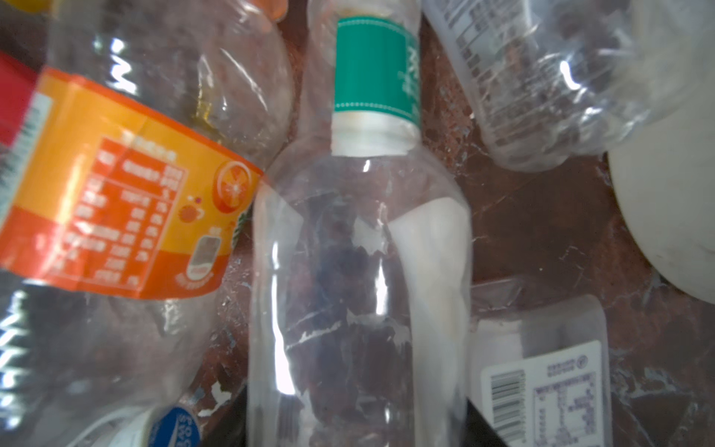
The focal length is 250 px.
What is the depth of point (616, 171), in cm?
13.8
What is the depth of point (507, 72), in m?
0.084
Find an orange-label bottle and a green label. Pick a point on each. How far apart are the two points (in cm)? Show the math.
Orange-label bottle: at (125, 196), depth ≈ 5.7 cm
Green label: at (378, 50), depth ≈ 7.5 cm
Offset in the image plane ≈ 7.3 cm
Depth offset = 7.5 - 5.7 = 1.8 cm
Distance = √(offset in the image plane² + depth offset²) = √(7.3² + 1.8²) = 7.5 cm
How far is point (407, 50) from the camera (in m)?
0.079
